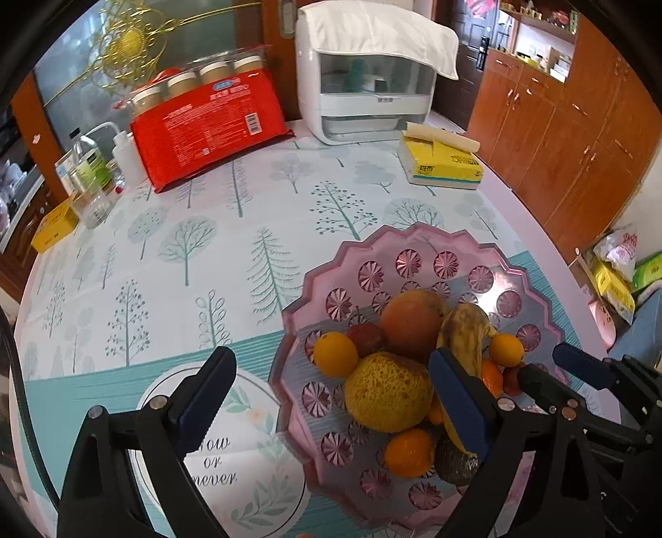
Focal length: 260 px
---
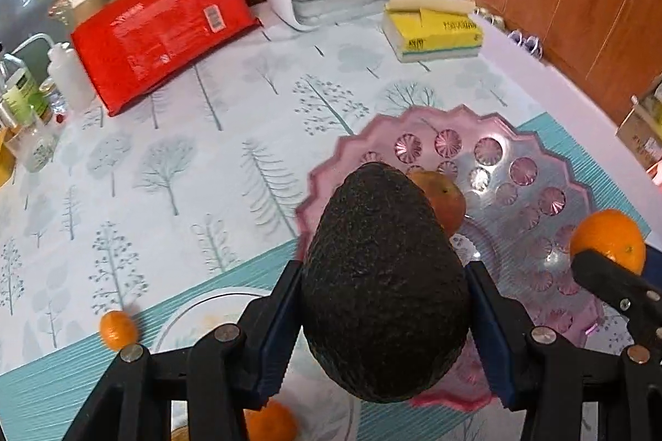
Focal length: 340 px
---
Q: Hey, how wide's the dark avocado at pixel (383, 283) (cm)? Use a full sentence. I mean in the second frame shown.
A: The physical width of the dark avocado at pixel (383, 283) comes out to 5.2 centimeters.
